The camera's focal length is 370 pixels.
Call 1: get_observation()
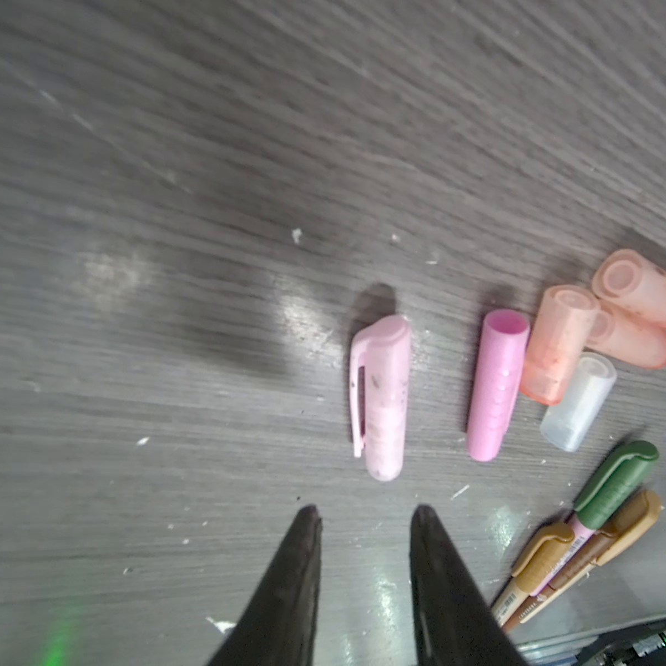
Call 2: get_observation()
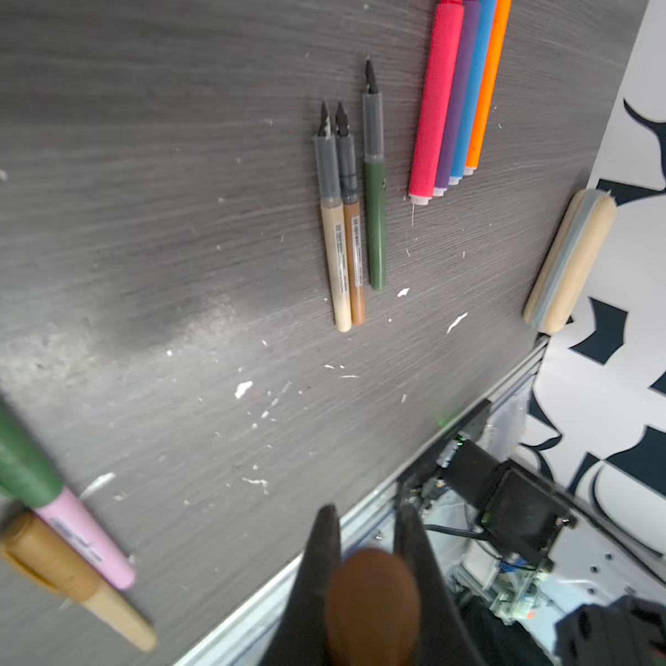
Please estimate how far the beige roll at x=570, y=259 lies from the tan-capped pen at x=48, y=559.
20.7 inches.
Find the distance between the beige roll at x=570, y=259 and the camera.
18.4 inches.
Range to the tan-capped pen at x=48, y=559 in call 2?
6.1 inches.
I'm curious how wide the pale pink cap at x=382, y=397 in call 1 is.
0.7 inches.
